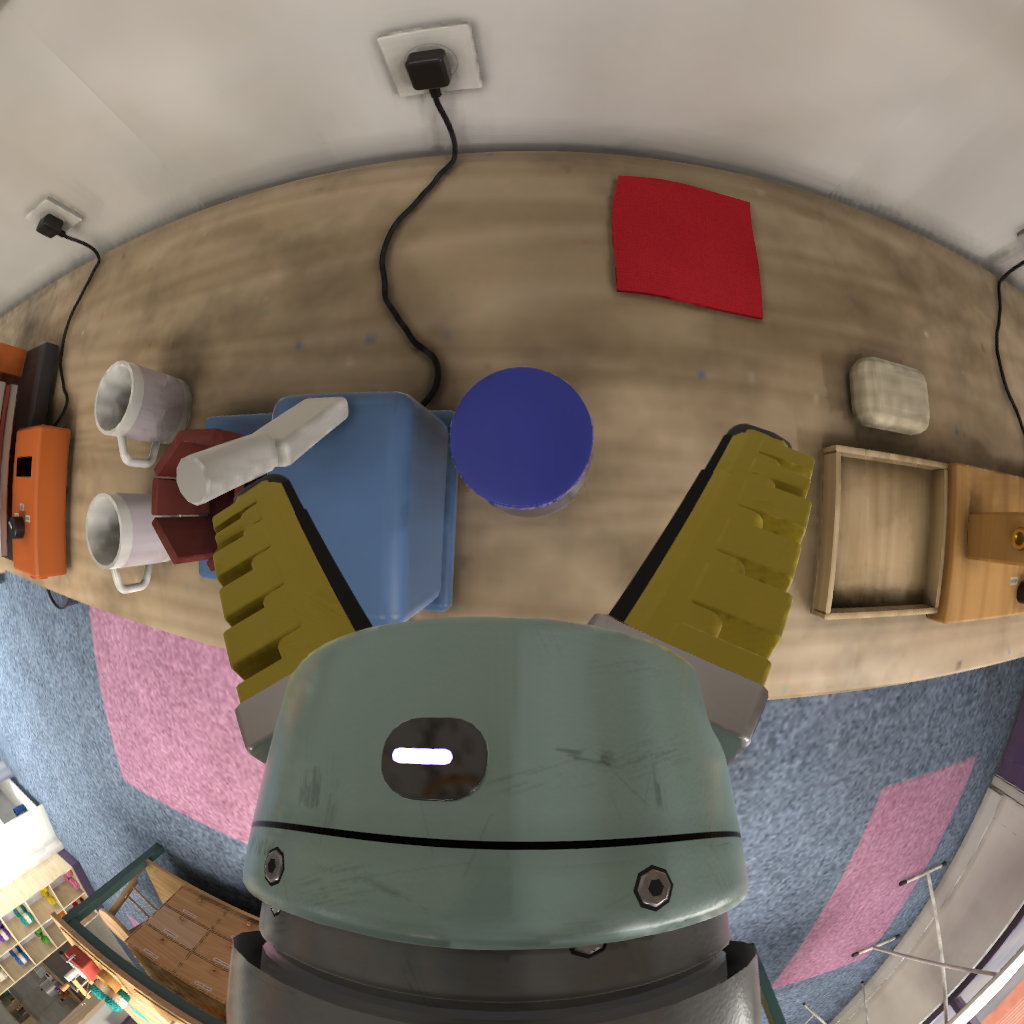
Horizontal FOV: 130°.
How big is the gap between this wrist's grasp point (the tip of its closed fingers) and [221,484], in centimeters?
11.5

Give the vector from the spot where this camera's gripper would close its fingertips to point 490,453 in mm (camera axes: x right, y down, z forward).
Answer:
(-7, -19, 70)

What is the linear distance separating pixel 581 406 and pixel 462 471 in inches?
2.25

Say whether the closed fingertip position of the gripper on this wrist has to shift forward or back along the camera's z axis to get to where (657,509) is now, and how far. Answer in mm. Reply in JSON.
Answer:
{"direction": "forward", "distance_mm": 261}

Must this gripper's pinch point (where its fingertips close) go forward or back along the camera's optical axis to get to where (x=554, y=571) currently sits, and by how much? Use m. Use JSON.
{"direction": "forward", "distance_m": 0.269}

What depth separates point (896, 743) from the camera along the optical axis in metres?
1.120

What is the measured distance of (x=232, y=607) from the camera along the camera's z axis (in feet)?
0.243

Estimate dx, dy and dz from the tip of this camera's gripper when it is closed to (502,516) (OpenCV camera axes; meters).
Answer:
(-0.006, 0.009, 0.272)

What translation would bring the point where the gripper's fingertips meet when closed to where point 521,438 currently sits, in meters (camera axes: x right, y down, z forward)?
(0.006, -0.025, 0.069)

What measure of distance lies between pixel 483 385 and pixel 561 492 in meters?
0.057

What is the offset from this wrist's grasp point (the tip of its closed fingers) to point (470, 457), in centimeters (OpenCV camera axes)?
(-1.5, -1.8, 7.1)

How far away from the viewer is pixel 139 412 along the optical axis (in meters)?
0.343

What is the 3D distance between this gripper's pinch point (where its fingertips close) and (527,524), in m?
0.271

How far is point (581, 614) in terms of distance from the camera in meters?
0.385

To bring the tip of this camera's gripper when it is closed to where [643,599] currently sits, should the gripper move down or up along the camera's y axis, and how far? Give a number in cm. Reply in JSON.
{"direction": "down", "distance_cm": 1.9}

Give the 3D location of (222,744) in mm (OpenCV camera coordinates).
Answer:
(-1132, 910, 1349)

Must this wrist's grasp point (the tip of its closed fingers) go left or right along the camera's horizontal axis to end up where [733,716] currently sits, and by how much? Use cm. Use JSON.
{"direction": "right", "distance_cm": 3.0}

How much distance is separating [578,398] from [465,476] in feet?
0.190

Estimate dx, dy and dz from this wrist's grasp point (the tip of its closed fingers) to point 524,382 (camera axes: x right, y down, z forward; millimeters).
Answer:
(7, -50, 68)

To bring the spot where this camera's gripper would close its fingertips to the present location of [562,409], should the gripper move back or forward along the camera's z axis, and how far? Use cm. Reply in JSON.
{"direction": "forward", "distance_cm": 6.7}
